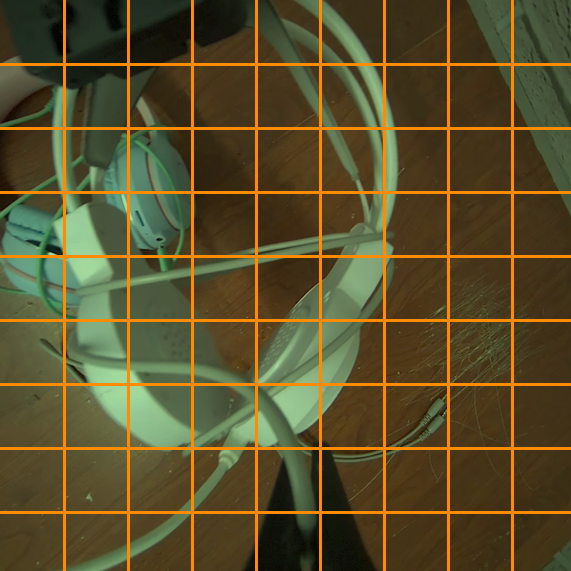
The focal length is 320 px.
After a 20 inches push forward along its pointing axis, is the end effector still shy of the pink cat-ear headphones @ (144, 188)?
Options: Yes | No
No
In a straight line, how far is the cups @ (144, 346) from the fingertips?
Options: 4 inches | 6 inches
4 inches
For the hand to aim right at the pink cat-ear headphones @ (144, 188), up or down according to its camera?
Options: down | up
up
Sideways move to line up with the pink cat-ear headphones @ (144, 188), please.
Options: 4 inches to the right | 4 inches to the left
4 inches to the left
